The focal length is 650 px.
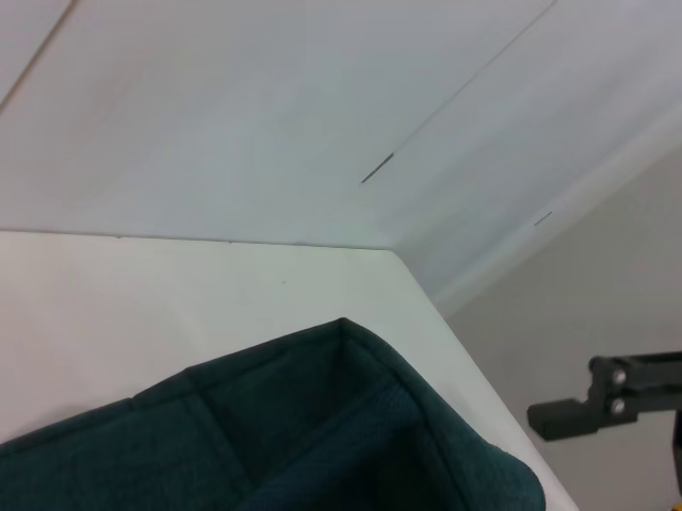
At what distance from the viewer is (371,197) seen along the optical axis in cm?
69.1

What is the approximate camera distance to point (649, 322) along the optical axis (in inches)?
53.70

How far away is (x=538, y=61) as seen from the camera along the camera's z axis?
2.046 feet

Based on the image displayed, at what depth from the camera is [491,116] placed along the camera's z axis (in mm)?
677

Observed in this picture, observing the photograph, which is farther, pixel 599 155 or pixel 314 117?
pixel 599 155

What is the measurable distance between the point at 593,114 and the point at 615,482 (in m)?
0.874

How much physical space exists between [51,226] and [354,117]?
24.2cm

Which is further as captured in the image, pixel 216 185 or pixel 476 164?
pixel 476 164

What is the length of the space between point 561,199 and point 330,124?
0.781m

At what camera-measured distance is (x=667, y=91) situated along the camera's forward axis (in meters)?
0.948

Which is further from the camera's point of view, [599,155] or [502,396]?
[502,396]

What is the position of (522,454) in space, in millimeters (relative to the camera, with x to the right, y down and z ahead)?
(225, 235, 783)

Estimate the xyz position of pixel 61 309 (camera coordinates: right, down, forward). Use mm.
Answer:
(-165, 31, 397)

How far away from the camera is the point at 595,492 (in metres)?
1.388

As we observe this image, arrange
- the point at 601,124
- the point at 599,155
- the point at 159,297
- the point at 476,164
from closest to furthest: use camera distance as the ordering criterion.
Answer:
the point at 159,297 → the point at 476,164 → the point at 601,124 → the point at 599,155

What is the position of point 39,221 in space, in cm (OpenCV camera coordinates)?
(-18.9, -2.4, 42.2)

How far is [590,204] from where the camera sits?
1360 mm

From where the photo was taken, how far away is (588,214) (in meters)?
1.404

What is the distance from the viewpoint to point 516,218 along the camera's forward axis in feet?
3.664

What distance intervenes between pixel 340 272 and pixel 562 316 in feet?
2.826

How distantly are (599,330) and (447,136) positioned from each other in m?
0.913

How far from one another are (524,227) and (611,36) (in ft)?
1.879

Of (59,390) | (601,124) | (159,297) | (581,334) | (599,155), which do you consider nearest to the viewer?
(59,390)
